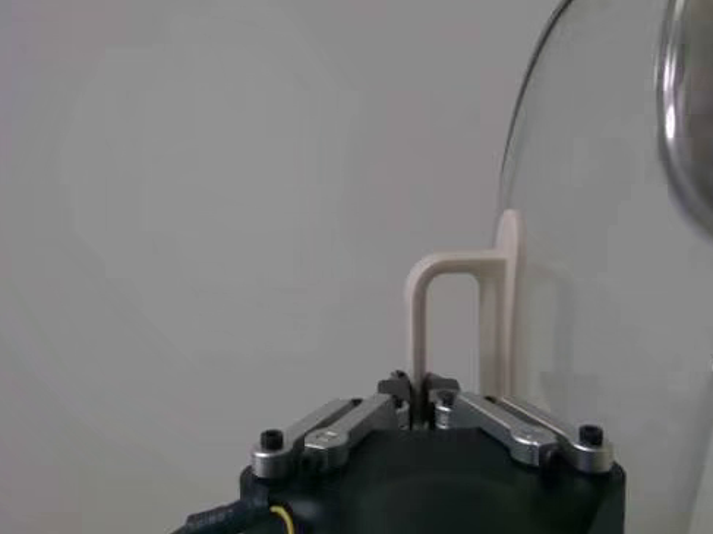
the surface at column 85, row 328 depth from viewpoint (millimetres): 615
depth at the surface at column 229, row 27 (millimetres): 521
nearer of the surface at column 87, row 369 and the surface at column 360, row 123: surface at column 360, row 123
